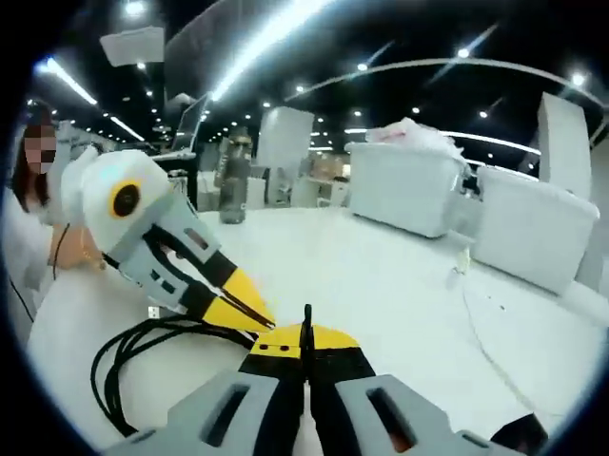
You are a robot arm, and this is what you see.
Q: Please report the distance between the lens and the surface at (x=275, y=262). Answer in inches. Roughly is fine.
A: 12 inches.
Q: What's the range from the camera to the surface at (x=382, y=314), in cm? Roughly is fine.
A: 20 centimetres.
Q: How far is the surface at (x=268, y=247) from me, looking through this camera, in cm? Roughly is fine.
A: 36 centimetres.
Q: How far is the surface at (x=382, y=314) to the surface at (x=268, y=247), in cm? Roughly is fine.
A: 23 centimetres.
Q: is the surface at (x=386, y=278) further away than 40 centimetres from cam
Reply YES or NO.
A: NO.
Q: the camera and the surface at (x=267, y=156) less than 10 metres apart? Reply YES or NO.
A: YES.
